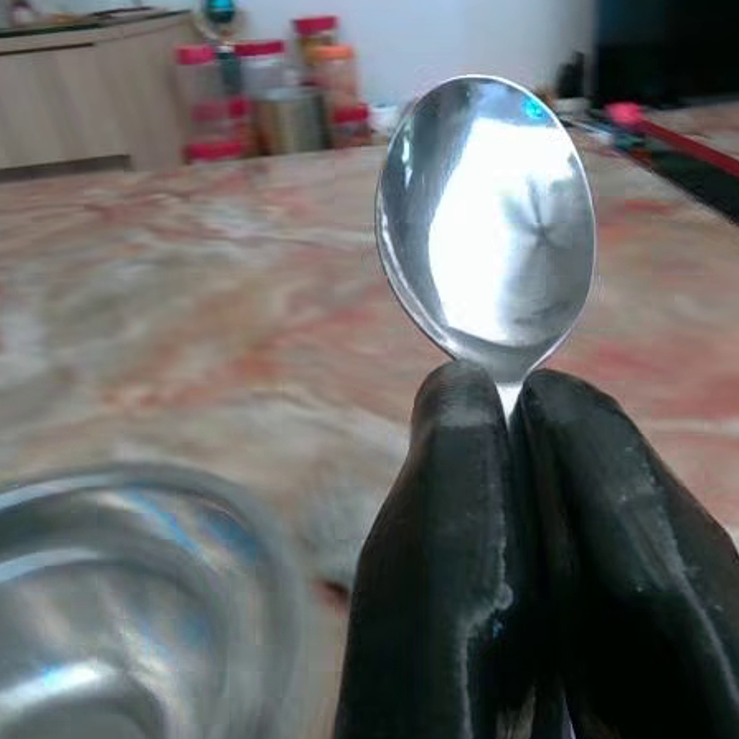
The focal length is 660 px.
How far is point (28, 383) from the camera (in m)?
0.382
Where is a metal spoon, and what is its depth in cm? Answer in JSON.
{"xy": [489, 225], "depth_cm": 11.7}
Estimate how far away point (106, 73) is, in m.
0.869
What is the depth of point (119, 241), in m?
0.593
